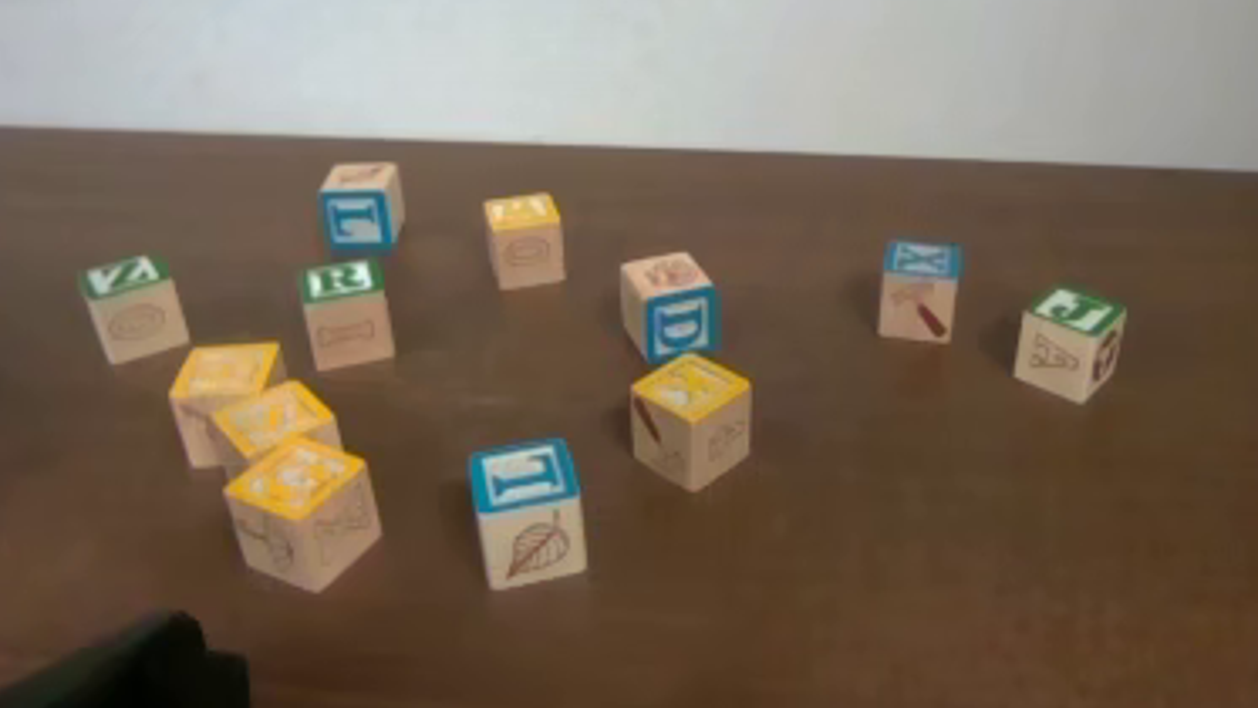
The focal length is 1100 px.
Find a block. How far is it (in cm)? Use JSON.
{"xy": [527, 487], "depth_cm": 32.8}
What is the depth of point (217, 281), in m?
0.495
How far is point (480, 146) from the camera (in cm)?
63.1
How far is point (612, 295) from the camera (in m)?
0.490
